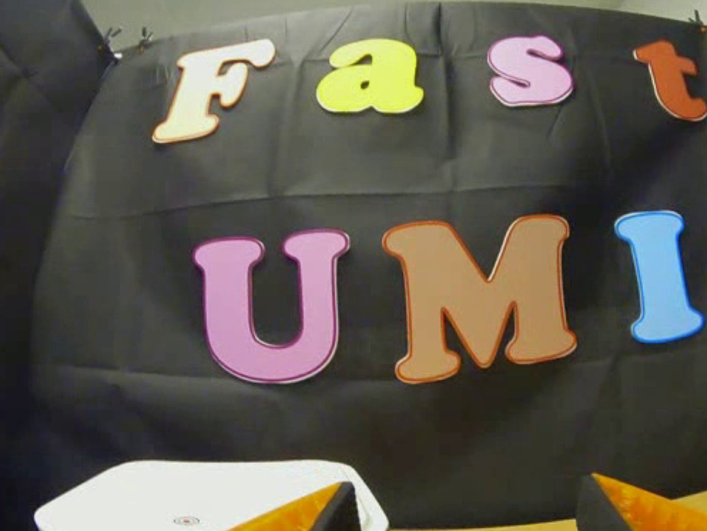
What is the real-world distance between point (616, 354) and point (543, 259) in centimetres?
23.6

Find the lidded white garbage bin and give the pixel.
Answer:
(220, 510)

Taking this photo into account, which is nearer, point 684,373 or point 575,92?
point 684,373

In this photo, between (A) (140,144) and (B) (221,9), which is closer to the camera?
(A) (140,144)

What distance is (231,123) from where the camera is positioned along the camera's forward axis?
0.866m

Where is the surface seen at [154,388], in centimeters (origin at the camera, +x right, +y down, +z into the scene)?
(-38.9, 25.6, 77.1)

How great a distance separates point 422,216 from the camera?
773mm

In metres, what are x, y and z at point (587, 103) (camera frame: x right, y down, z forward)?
(0.455, -0.379, 0.765)

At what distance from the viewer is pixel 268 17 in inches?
37.19

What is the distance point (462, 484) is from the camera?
0.678 metres

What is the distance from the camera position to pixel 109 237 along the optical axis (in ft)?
2.764

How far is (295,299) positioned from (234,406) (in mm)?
245

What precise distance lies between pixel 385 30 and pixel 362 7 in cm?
11.9

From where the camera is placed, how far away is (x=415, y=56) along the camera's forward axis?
0.857 m

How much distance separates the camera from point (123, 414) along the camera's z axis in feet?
2.507

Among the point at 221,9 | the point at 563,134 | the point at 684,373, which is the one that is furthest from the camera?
the point at 221,9

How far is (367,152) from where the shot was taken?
2.689 feet

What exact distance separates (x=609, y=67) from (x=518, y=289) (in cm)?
59.4
